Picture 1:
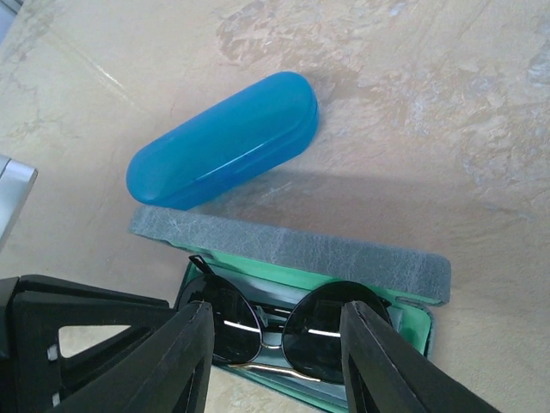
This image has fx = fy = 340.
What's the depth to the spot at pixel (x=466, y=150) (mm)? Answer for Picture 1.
Estimated at 212 mm.
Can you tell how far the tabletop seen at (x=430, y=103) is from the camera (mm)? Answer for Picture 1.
The camera is 232 mm from the tabletop seen at (x=430, y=103).
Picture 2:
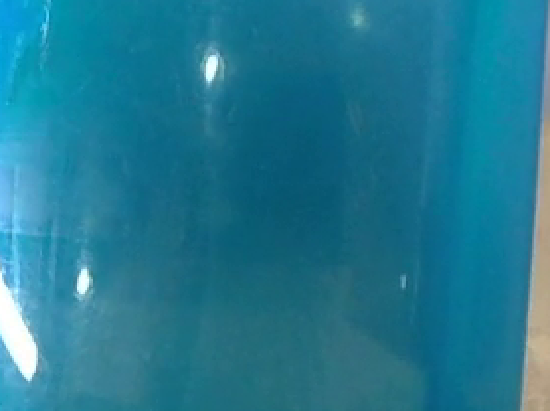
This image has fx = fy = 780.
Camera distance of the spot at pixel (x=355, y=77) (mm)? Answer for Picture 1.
Roughly 263 mm.
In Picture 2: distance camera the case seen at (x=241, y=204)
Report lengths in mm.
Depth: 75 mm.
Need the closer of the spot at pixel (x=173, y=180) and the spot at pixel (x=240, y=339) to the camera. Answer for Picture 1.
The spot at pixel (x=240, y=339) is the nearer one.
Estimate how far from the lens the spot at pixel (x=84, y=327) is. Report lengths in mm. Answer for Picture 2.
74 mm.
